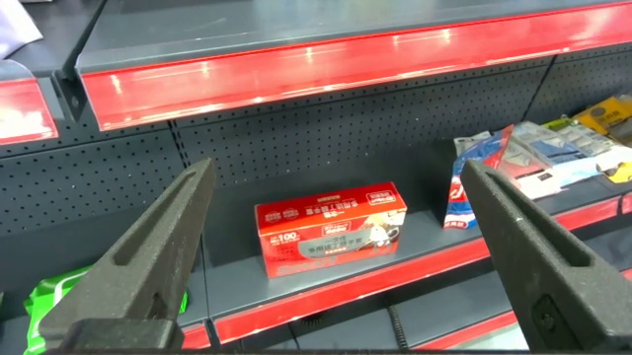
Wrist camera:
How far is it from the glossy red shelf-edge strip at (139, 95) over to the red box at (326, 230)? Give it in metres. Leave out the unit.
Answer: 0.341
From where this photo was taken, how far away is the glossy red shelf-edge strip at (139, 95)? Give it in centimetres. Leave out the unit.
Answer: 23.4
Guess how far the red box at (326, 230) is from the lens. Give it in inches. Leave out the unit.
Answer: 20.0
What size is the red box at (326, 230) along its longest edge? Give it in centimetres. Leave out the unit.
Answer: 23.6
